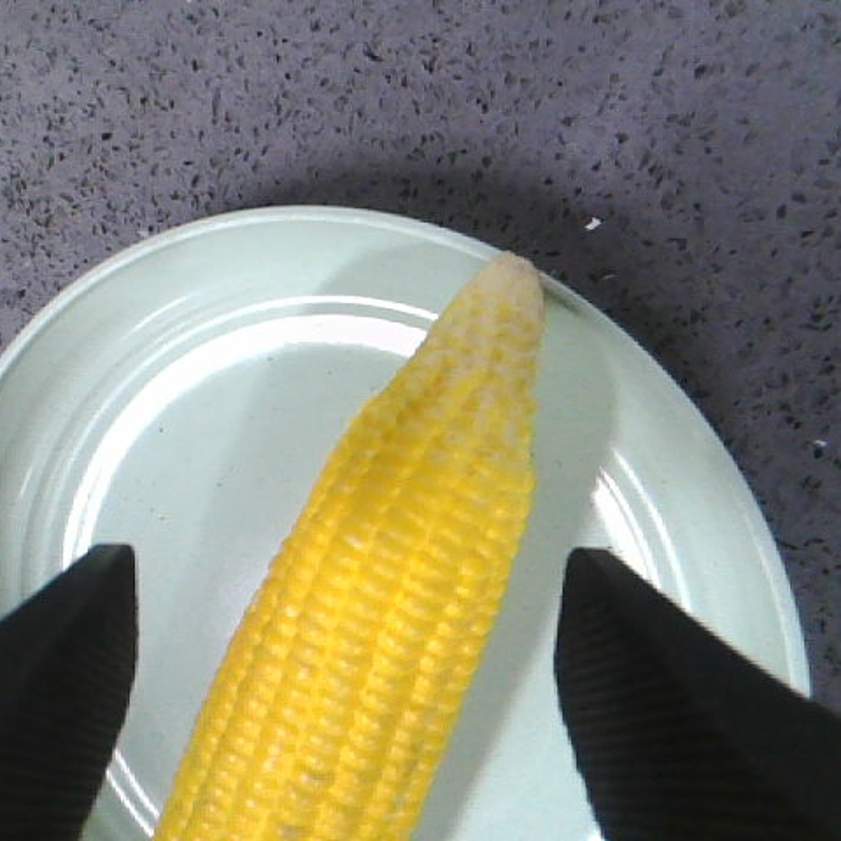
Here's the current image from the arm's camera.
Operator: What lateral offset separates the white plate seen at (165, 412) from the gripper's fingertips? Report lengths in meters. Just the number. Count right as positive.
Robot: -0.045
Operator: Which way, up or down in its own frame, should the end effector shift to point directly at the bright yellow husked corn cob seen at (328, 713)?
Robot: down
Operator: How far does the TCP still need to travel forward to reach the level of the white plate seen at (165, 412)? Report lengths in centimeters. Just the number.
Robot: 9.1
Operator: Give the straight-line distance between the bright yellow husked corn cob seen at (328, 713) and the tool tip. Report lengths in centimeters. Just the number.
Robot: 4.3
